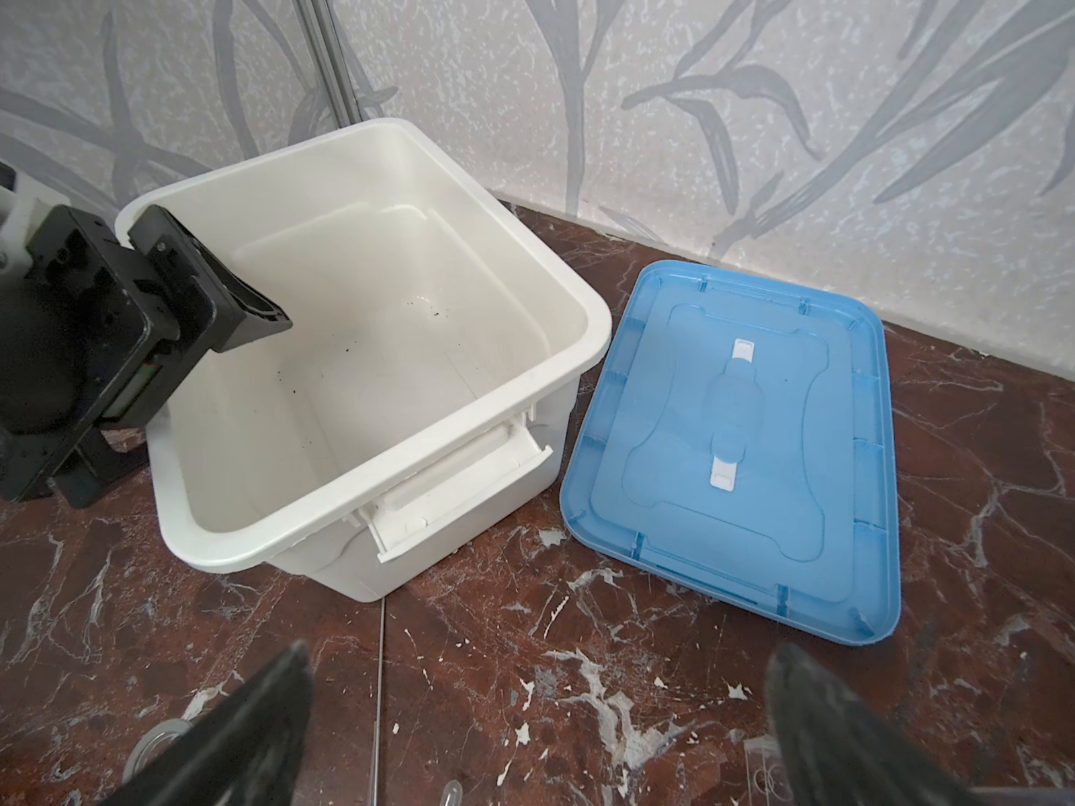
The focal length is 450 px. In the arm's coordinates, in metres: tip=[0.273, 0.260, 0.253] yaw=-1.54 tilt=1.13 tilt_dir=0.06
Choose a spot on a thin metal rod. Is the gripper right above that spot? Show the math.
Thin metal rod: pixel (378, 653)
Going straight down, the gripper lands at: (553, 746)
Offset right in the picture ≈ -0.122 m
Offset up in the picture ≈ 0.053 m
Picture right, in the arm's axes = (cos(yaw), sin(yaw)) = (cos(-1.54), sin(-1.54)) = (0.031, -1.000)
Picture up, in the arm's axes = (-sin(yaw), cos(yaw)) = (1.000, 0.031)
Move = offset right × picture right + offset up × picture up = -0.122 × (0.031, -1.000) + 0.053 × (1.000, 0.031) = (0.049, 0.124) m
New position = tip + move = (0.273, 0.260) + (0.049, 0.124) = (0.322, 0.384) m
Distance to move = √(0.049² + 0.124²) = 0.133 m
Lined up (within 0.02 m)? 0.133 ≥ 0.02, so no
